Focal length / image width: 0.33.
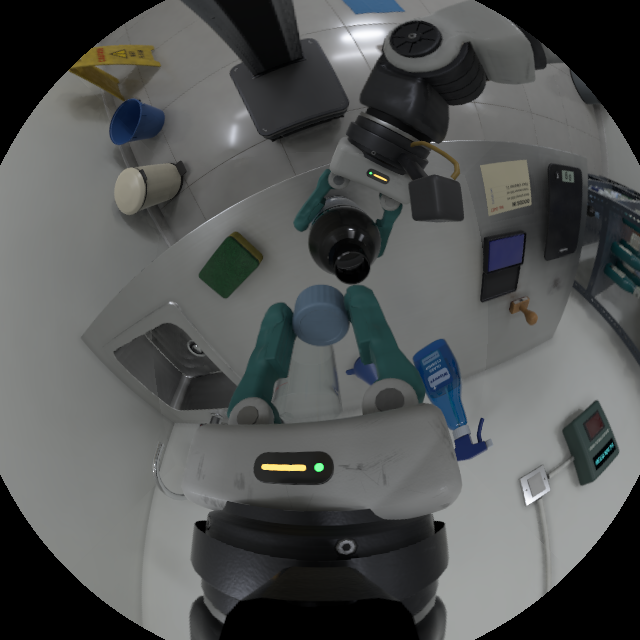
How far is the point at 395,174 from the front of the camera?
129 millimetres

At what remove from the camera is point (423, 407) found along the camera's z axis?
0.141 ft

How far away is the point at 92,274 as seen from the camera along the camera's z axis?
549 mm

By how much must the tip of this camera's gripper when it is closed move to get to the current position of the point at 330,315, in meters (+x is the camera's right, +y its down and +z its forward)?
(0.005, 0.003, -0.013)

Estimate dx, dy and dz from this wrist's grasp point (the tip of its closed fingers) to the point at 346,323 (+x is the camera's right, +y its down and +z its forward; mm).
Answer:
(14, 7, -10)

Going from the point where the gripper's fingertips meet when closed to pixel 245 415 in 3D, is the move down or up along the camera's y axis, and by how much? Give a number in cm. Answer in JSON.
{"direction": "down", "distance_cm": 4.0}

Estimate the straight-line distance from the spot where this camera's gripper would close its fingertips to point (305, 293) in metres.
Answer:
0.01

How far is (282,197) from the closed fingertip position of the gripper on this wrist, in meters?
0.22

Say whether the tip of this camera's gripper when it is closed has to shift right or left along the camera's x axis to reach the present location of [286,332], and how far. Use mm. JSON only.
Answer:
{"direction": "left", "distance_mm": 17}

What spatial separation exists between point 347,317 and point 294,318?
0.03m

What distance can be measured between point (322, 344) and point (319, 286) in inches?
1.31

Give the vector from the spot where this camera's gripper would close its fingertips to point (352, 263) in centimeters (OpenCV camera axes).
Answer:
(3.4, -5.4, 9.4)

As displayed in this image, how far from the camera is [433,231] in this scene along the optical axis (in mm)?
285

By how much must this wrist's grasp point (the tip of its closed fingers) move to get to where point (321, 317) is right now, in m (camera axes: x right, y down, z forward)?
(0.001, 0.004, -0.012)

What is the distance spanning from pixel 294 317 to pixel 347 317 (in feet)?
0.09

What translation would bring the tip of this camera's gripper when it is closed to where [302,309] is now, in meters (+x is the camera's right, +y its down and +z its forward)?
(-0.009, 0.000, -0.015)

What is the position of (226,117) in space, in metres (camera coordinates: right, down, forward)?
(-0.500, -1.084, 0.698)

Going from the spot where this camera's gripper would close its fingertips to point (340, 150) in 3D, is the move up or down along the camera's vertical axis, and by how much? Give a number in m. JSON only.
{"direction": "up", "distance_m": 0.118}

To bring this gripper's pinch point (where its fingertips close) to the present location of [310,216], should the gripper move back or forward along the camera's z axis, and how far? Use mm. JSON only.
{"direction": "forward", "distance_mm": 68}

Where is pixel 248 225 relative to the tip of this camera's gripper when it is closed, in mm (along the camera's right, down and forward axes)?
(-107, -136, 163)
